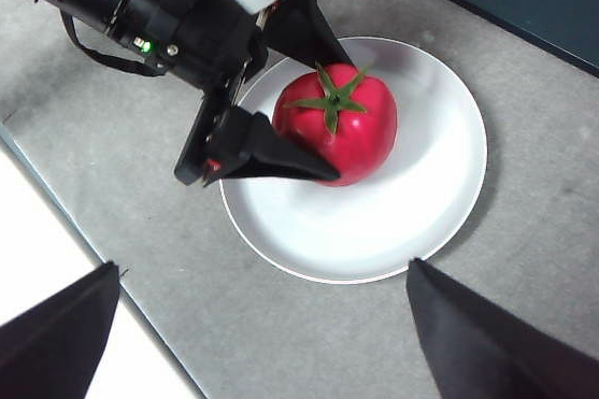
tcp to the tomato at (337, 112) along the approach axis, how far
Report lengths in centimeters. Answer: 17.0
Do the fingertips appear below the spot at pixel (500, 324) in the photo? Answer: no
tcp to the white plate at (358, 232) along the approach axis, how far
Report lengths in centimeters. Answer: 18.5
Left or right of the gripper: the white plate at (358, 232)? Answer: right
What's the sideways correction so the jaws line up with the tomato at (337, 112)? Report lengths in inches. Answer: right 1.7
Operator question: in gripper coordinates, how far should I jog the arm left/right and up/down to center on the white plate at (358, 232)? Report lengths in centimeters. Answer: right 6.4, down 9.4
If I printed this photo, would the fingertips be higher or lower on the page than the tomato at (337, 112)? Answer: lower
